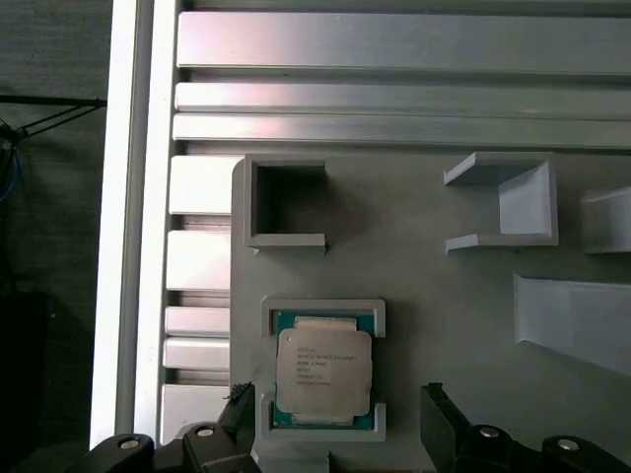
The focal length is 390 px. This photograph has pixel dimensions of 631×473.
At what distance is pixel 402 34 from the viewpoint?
206 mm

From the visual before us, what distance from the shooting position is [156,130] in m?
0.207

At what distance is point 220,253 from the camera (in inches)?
7.97

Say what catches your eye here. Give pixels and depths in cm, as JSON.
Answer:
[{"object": "cpu", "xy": [324, 370], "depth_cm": 17.6}, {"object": "matte grey plastic fixture block", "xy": [434, 297], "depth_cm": 19.2}]

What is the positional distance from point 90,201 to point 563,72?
1.134 meters

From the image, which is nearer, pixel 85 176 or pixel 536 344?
pixel 536 344

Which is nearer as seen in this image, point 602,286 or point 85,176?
point 602,286

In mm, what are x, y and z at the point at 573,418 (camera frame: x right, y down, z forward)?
(126, 86, 187)

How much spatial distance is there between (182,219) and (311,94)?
0.311 ft

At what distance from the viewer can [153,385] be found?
7.86 inches

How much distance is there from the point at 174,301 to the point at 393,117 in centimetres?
14.9

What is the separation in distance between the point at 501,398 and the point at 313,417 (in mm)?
92

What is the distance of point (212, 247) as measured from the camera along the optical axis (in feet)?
0.665

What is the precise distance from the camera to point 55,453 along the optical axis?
1.012 m

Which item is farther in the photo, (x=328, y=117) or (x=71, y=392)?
(x=71, y=392)

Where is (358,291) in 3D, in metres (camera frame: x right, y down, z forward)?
(0.022, 0.025, 0.193)

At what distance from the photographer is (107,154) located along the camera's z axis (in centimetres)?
20.6

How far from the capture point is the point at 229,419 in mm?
117
